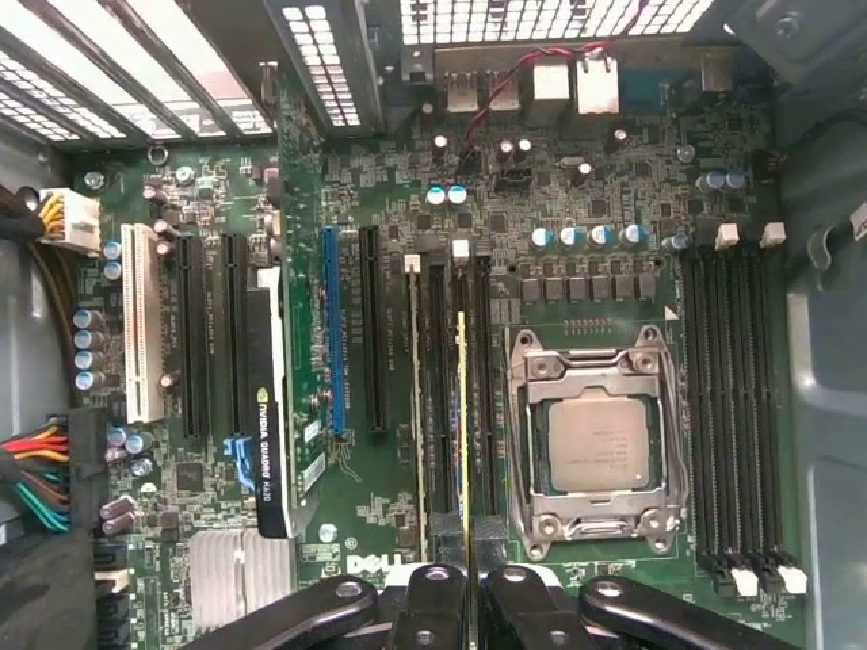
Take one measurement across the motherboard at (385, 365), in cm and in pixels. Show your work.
Real size: about 31.6 cm
Opposite edges: (80, 368), (787, 362)
Size in the image = sqrt((787 - 80)^2 + (368 - 362)^2) = 707 px
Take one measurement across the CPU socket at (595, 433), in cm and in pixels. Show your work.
Real size: about 8.3 cm
Opposite edges: (592, 349), (600, 537)
Size in the image = sqrt((600 - 592)^2 + (537 - 349)^2) = 188 px
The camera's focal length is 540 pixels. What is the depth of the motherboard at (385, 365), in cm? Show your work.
Depth = focal length * real size / size in the image = 540 * 31.6 / 707 = 24.1 cm
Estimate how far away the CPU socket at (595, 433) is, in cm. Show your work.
Depth = focal length * real size / size in the image = 540 * 8.3 / 188 = 23.8 cm
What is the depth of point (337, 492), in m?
0.24
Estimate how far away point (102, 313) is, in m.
0.24
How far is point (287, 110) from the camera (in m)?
0.18
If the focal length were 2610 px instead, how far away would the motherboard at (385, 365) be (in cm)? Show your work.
Depth = focal length * real size / size in the image = 2610 * 31.6 / 707 = 116.7 cm
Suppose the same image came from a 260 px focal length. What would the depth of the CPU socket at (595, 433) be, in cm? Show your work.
Depth = focal length * real size / size in the image = 260 * 8.3 / 188 = 11.5 cm
